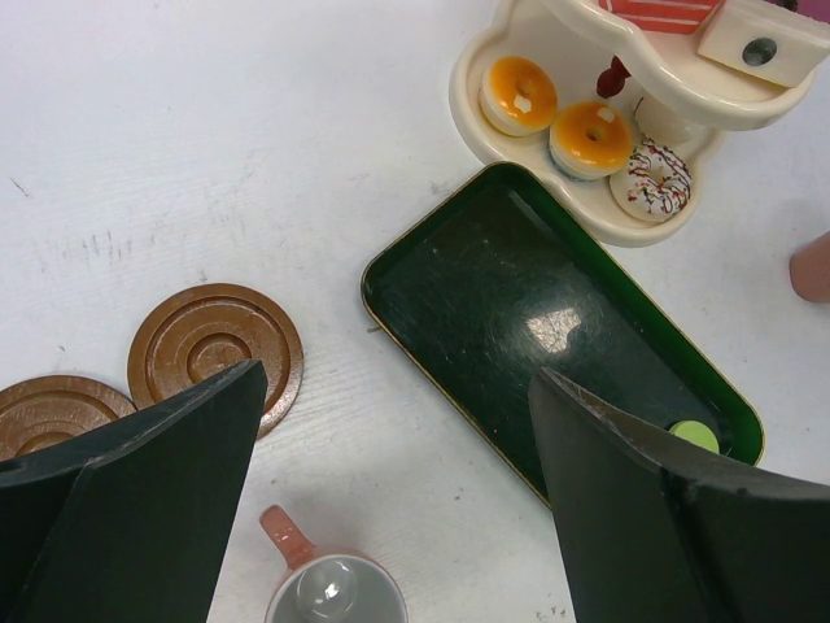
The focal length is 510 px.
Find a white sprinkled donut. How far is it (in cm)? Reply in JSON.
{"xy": [652, 187], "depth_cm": 42.1}
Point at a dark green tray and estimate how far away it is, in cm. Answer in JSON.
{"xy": [497, 291], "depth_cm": 40.0}
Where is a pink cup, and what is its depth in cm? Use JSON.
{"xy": [379, 600], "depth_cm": 25.9}
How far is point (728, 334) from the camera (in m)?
0.445
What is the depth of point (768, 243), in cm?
48.4
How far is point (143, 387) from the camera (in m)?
0.316
